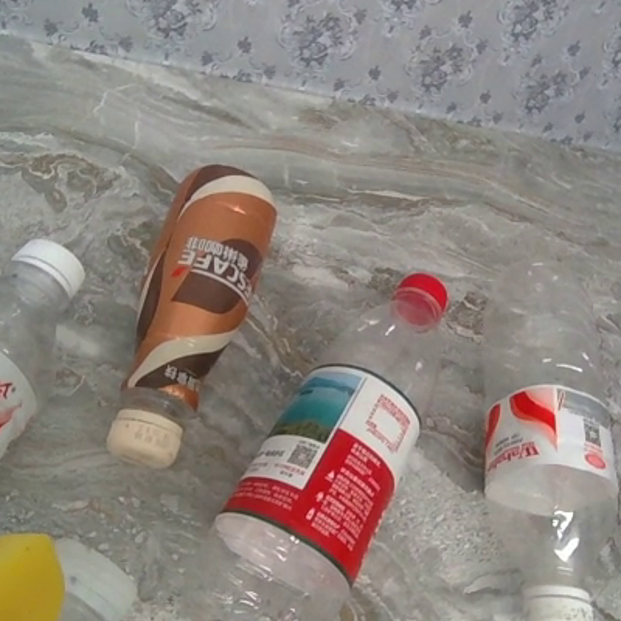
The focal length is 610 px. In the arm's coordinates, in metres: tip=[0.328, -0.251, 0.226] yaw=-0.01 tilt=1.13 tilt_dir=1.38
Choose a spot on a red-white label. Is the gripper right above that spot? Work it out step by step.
Red-white label: pixel (323, 475)
Spot straight below the gripper: below the image
Gap right in the image ≈ 0.037 m
Gap up in the image ≈ 0.084 m
Image right, in the arm's axes = (cos(yaw), sin(yaw)) = (cos(-0.01), sin(-0.01)) = (1.000, -0.010)
Image up, in the arm's axes = (-sin(yaw), cos(yaw)) = (0.010, 1.000)
Move = gap right × image right + gap up × image up = 0.037 × (1.000, -0.010) + 0.084 × (0.010, 1.000) = (0.038, 0.084) m
Goal = tip + move = (0.328, -0.251) + (0.038, 0.084) = (0.366, -0.167) m
Distance to move = √(0.038² + 0.084²) = 0.092 m
Lined up (within 0.02 m)? 0.092 ≥ 0.02, so no
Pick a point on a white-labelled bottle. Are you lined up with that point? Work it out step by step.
White-labelled bottle: pixel (551, 486)
Spot straight below the gripper: below the image
Gap right in the image ≈ 0.159 m
Gap up in the image ≈ 0.100 m
Image right, in the arm's axes = (cos(yaw), sin(yaw)) = (cos(-0.01), sin(-0.01)) = (1.000, -0.010)
Image up, in the arm's axes = (-sin(yaw), cos(yaw)) = (0.010, 1.000)
Move = gap right × image right + gap up × image up = 0.159 × (1.000, -0.010) + 0.100 × (0.010, 1.000) = (0.160, 0.098) m
Goal = tip + move = (0.328, -0.251) + (0.160, 0.098) = (0.488, -0.153) m
Distance to move = √(0.160² + 0.098²) = 0.188 m
Lined up (within 0.02 m)? 0.188 ≥ 0.02, so no
